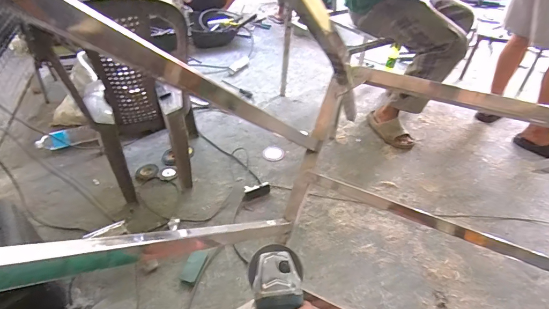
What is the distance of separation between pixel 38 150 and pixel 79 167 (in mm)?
286

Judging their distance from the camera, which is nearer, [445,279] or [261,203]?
[445,279]

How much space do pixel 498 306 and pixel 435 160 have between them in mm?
752

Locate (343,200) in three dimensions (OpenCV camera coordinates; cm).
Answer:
(28.9, 19.5, 139.5)

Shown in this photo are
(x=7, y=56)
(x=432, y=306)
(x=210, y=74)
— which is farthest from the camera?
(x=210, y=74)

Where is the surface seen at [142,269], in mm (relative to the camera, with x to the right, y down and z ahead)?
(-444, 385, 1117)

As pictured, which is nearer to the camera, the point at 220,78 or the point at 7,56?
the point at 7,56

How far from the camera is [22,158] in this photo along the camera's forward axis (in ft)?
5.070

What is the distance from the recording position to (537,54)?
218.6 centimetres

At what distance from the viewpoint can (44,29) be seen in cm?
182.8

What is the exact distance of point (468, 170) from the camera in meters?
1.605

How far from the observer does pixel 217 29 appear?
108.24 inches

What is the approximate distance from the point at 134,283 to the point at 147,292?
5.2 cm

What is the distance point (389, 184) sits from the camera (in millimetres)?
1484

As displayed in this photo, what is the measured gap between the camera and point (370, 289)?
1.102 m

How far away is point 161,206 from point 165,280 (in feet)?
1.107

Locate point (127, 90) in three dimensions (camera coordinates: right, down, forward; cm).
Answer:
(-47.8, -20.6, 107.9)

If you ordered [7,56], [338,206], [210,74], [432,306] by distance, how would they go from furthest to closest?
[210,74] > [7,56] > [338,206] > [432,306]

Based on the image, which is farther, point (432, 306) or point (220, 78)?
point (220, 78)

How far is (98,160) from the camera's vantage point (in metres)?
1.532

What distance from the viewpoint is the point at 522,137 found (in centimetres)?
180.6

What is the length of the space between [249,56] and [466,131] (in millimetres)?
1574

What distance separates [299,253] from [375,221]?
34.1 centimetres
